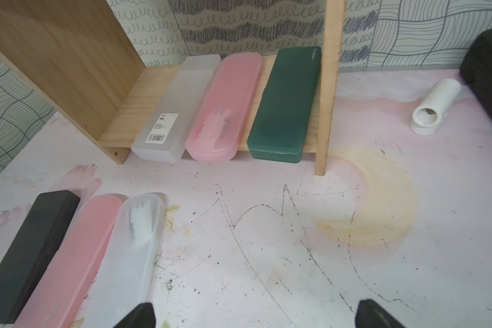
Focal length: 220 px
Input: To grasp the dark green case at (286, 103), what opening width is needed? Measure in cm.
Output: 7.3 centimetres
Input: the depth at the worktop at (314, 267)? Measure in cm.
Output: 27.0 centimetres
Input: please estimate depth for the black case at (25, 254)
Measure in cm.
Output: 33.9 centimetres
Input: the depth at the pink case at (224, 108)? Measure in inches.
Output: 12.7 inches
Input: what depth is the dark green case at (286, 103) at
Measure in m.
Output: 0.293 metres
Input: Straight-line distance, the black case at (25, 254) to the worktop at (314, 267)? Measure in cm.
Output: 43.9 centimetres
